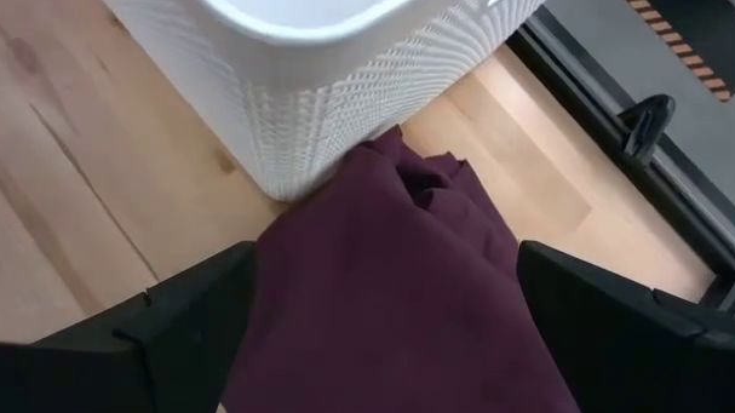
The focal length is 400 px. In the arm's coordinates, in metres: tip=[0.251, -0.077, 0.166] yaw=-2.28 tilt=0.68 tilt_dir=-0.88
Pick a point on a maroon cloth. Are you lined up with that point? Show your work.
Maroon cloth: at (398, 281)
Spot straight below the gripper: (353, 294)
Gap right in the image: about 0.022 m
Gap up in the image: about 0.006 m
Image right, in the arm's axes = (cos(yaw), sin(yaw)) = (cos(-2.28), sin(-2.28)) = (-0.651, -0.759)
Image up, in the arm's axes = (-sin(yaw), cos(yaw)) = (0.759, -0.651)
Move = gap right * image right + gap up * image up = 0.022 * (-0.651, -0.759) + 0.006 * (0.759, -0.651) = (-0.010, -0.021) m
Goal = tip + move = (0.251, -0.077) + (-0.010, -0.021) = (0.241, -0.098) m
Length of the move = sqrt((-0.010)^2 + (-0.021)^2) = 0.023 m
Lined up (within 0.02 m)? 0.023 >= 0.02, so no
